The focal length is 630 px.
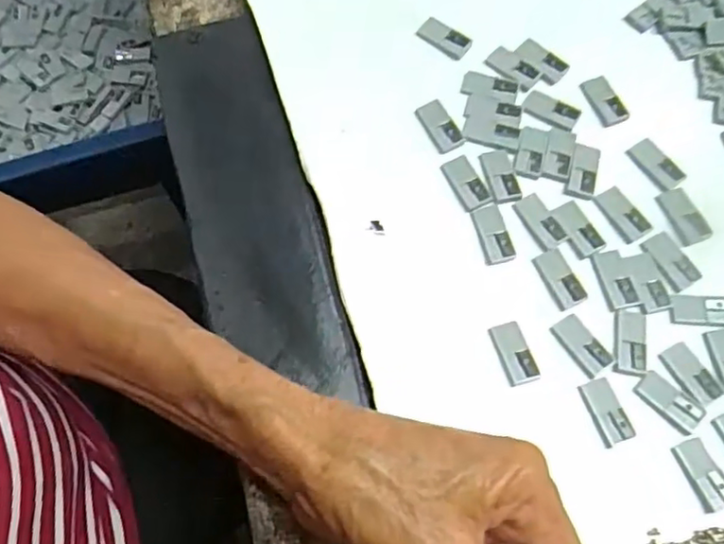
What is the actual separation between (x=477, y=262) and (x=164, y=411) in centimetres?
15.2

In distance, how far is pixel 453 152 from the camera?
0.310 m

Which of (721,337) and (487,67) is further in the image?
(487,67)

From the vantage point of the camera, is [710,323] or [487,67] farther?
[487,67]

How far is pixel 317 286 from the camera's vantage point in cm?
27.7

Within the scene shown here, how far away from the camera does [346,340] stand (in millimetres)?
268

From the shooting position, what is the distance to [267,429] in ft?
0.652

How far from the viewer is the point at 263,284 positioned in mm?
276

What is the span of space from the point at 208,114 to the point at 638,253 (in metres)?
0.215

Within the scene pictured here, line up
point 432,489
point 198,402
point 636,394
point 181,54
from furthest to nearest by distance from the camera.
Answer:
point 181,54
point 636,394
point 198,402
point 432,489

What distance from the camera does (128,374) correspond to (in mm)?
230

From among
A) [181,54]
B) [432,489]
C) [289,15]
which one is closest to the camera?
[432,489]

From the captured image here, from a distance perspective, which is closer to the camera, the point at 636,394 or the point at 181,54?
the point at 636,394

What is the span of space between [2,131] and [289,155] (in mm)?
337

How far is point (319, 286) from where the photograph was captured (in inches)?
10.89

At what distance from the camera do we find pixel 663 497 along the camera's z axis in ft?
0.857

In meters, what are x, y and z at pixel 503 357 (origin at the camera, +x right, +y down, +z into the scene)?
(0.061, 0.037, 0.276)

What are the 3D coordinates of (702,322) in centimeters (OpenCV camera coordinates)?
(15.2, 2.2, 28.7)

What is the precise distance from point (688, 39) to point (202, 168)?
0.857 ft

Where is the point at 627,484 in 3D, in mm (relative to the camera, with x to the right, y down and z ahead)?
(108, 87, 262)

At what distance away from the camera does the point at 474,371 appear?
0.273 m

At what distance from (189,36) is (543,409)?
0.253m

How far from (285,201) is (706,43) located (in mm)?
237
